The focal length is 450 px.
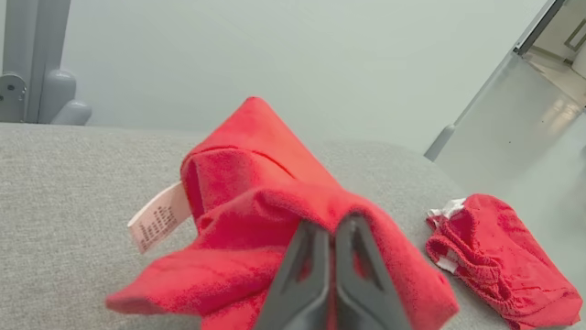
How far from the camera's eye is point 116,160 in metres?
0.352

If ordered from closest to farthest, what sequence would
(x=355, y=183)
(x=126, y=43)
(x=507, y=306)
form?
(x=507, y=306) < (x=355, y=183) < (x=126, y=43)

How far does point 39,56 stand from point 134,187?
367mm

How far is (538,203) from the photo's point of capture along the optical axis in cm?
178.7

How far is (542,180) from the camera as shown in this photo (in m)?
2.025

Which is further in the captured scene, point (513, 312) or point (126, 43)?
point (126, 43)

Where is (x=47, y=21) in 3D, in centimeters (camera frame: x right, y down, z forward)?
(-30.0, -17.4, 57.5)

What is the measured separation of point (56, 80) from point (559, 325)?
0.678 meters

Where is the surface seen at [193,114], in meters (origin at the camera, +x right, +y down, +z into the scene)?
(-0.165, -0.083, 0.774)

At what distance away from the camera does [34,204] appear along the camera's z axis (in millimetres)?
287

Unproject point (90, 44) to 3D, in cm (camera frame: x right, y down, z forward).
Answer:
(-26.9, -15.9, 62.4)

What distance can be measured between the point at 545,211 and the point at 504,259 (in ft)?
4.975

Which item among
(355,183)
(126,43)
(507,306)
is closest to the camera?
(507,306)

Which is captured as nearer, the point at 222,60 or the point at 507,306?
the point at 507,306

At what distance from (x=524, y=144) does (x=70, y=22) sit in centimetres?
226.8

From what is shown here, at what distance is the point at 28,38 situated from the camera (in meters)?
0.576

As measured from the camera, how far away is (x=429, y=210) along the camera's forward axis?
52.3 cm

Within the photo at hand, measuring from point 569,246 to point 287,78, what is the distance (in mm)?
1389

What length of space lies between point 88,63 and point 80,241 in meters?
0.432

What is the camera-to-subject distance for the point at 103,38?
2.053 feet

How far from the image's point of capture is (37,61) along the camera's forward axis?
59.7cm

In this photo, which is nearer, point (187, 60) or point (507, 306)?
point (507, 306)

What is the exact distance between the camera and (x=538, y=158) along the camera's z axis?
7.343 feet
